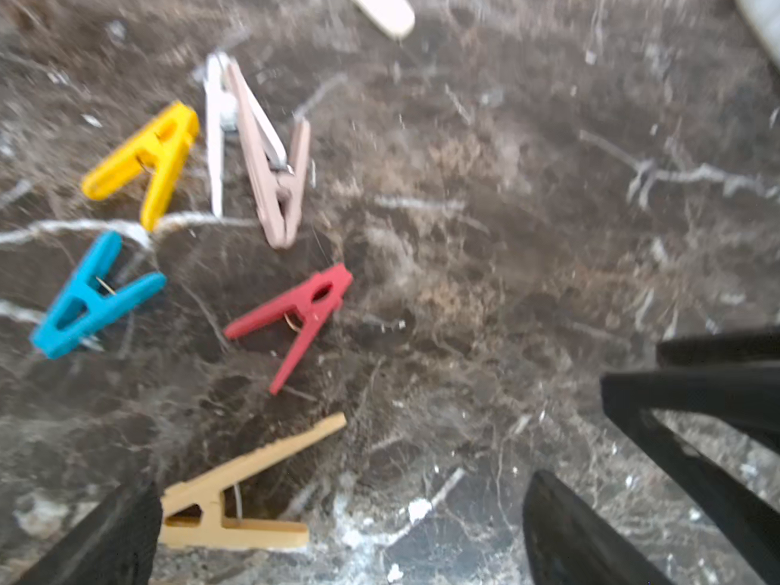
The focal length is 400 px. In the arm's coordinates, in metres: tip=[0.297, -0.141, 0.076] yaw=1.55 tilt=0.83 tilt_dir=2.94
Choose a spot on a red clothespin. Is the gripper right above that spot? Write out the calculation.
Red clothespin: pixel (314, 298)
Spot straight below the gripper: (306, 465)
Error right in the picture ≈ 0.001 m
Error up in the picture ≈ 0.062 m
Picture right, in the arm's axes = (cos(yaw), sin(yaw)) = (cos(1.55), sin(1.55)) = (0.021, 1.000)
Picture up, in the arm's axes = (-sin(yaw), cos(yaw)) = (-1.000, 0.021)
Move = error right × picture right + error up × picture up = 0.001 × (0.021, 1.000) + 0.062 × (-1.000, 0.021) = (-0.062, 0.002) m
Target = tip + move = (0.297, -0.141) + (-0.062, 0.002) = (0.235, -0.139) m
Distance to move = √((-0.062)² + 0.002²) = 0.062 m
Lined up (within 0.02 m)? 0.062 ≥ 0.02, so no
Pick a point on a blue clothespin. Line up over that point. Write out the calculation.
Blue clothespin: pixel (83, 311)
Spot straight below the gripper: (306, 465)
Error right in the picture ≈ -0.090 m
Error up in the picture ≈ 0.055 m
Picture right, in the arm's axes = (cos(yaw), sin(yaw)) = (cos(1.55), sin(1.55)) = (0.021, 1.000)
Picture up, in the arm's axes = (-sin(yaw), cos(yaw)) = (-1.000, 0.021)
Move = error right × picture right + error up × picture up = -0.090 × (0.021, 1.000) + 0.055 × (-1.000, 0.021) = (-0.057, -0.089) m
Target = tip + move = (0.297, -0.141) + (-0.057, -0.089) = (0.240, -0.230) m
Distance to move = √((-0.057)² + (-0.089)²) = 0.106 m
Already lined up (within 0.02 m)? 0.106 ≥ 0.02, so no
